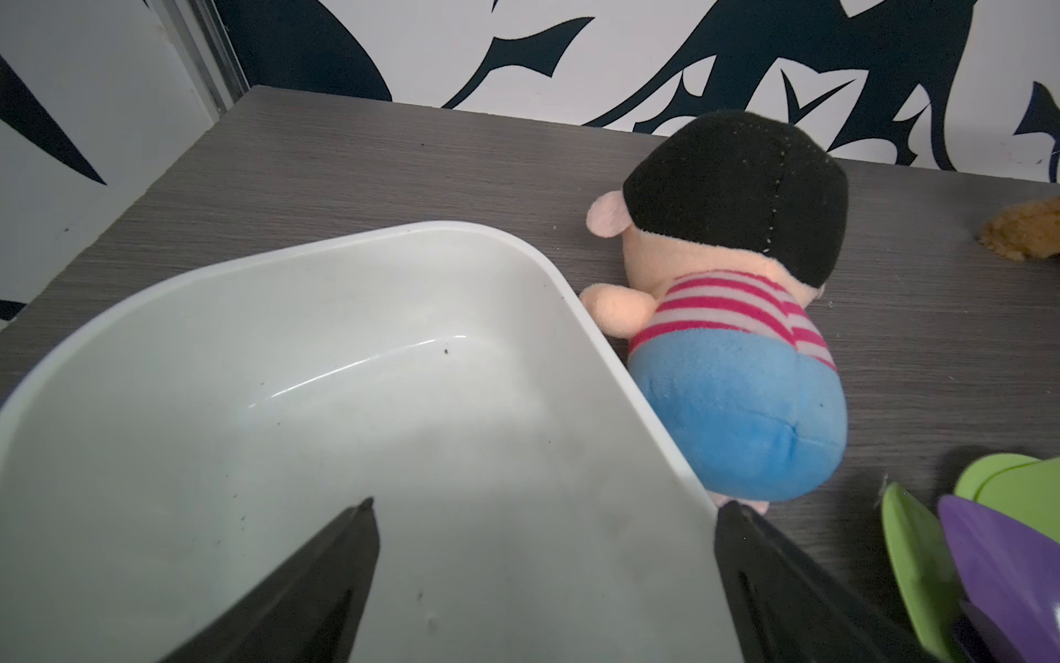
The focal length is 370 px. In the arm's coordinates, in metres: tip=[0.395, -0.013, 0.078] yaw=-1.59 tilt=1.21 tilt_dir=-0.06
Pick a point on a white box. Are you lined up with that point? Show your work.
White box: at (401, 230)
Spot straight below the gripper: (520, 575)
Offset right in the picture ≈ -0.057 m
Offset up in the picture ≈ 0.098 m
Picture right, in the arm's axes = (cos(yaw), sin(yaw)) = (cos(-1.59), sin(-1.59)) = (-0.019, -1.000)
Picture up, in the arm's axes = (-sin(yaw), cos(yaw)) = (1.000, -0.019)
Move = offset right * picture right + offset up * picture up = -0.057 * (-0.019, -1.000) + 0.098 * (1.000, -0.019) = (0.099, 0.055) m
Goal = tip + move = (0.395, -0.013) + (0.099, 0.055) = (0.494, 0.042) m
Length of the move = sqrt(0.099^2 + 0.055^2) = 0.113 m
Lined up (within 0.02 m)? 0.113 >= 0.02, so no
